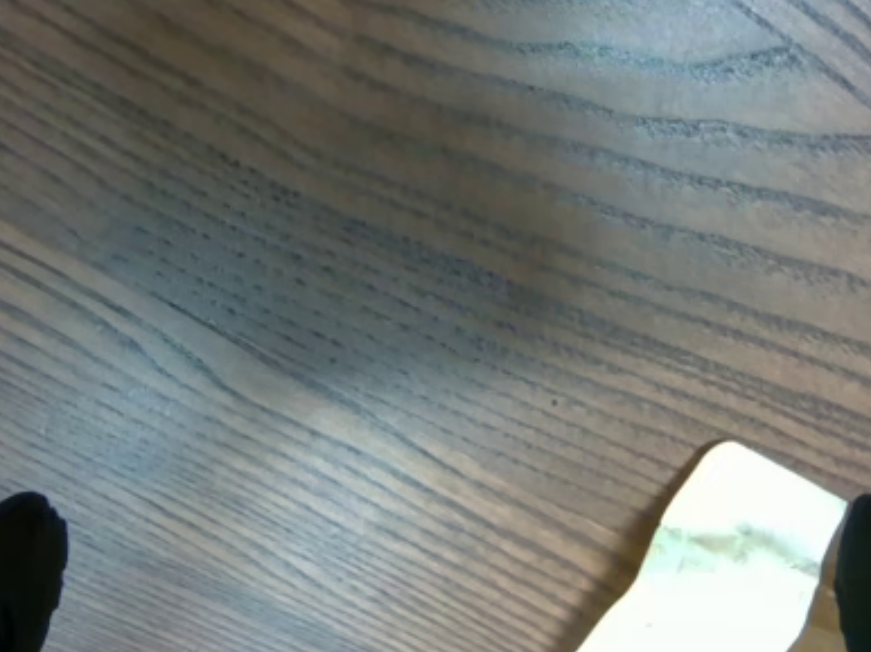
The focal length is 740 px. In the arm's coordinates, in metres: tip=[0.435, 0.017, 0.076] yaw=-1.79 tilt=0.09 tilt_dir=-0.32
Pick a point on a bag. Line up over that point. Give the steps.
Bag: at (743, 524)
Where the gripper would land: (435, 288)
Error right in the picture ~ 0.086 m
Error up in the picture ~ -0.070 m
Picture right, in the arm's axes = (cos(yaw), sin(yaw)) = (cos(-1.79), sin(-1.79)) = (-0.217, -0.976)
Picture up, in the arm's axes = (-sin(yaw), cos(yaw)) = (0.976, -0.217)
Move = error right * picture right + error up * picture up = 0.086 * (-0.217, -0.976) + (-0.070) * (0.976, -0.217) = (-0.087, -0.069) m
Goal = tip + move = (0.435, 0.017) + (-0.087, -0.069) = (0.348, -0.052) m
Length of the move = sqrt((-0.087)**2 + (-0.069)**2) = 0.111 m
Lined up before moving (within 0.02 m)? 0.111 >= 0.02, so no
